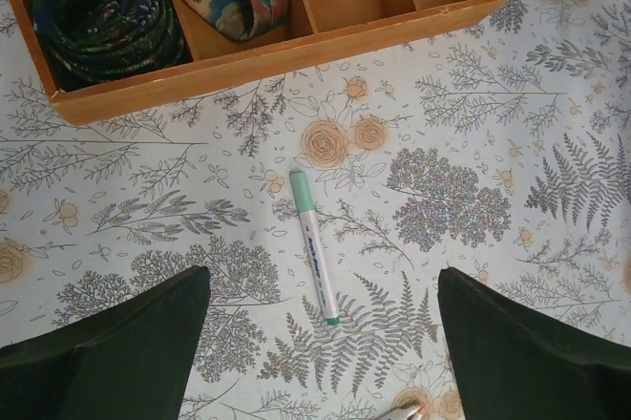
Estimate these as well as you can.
### Given the gripper's current pointing direction, how far ahead of the fingertips is the pen @ [304, 203]?
5.3 inches

### State the lateral offset of the pen @ [304, 203] with respect to the gripper tips.
0.7 inches to the left

### What's the straight-line gap from fingertip to the wooden compartment tray @ [318, 35]?
7.8 inches

### I need to line up with the mint green cap @ [299, 179]. How far sideways?
0.9 inches to the left

### How far in front of the tool tip does the mint green cap @ [299, 179] sit along the tool axis, ignoring sideways offset?
5.9 inches

